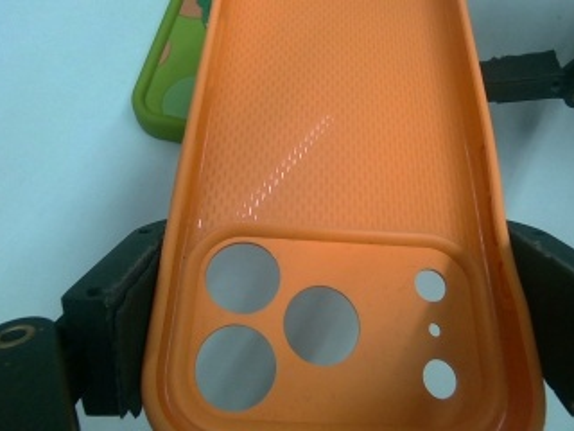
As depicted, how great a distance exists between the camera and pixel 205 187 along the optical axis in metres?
0.086

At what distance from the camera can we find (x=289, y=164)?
0.291 feet

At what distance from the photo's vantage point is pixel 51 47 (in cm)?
19.5

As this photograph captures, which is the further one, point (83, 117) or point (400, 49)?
point (83, 117)

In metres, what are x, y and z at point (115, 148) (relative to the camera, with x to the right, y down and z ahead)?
(-0.078, -0.031, 0.179)

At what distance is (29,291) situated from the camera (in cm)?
15.6

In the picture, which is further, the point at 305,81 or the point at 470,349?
the point at 305,81

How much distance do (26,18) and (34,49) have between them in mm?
21

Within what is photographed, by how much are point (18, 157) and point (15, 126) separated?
0.053 feet

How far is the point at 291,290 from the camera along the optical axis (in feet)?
0.258

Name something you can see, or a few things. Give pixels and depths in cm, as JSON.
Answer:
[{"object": "orange case", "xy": [341, 207], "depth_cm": 8.5}]

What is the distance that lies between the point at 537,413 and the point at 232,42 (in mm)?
108

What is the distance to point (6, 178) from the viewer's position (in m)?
0.172

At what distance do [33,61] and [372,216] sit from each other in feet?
0.637

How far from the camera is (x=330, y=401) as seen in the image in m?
0.070

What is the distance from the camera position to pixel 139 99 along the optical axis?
0.174 m

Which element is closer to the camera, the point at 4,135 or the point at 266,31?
the point at 266,31

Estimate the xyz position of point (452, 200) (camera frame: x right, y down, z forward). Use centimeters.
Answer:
(3.8, -0.4, 8.8)
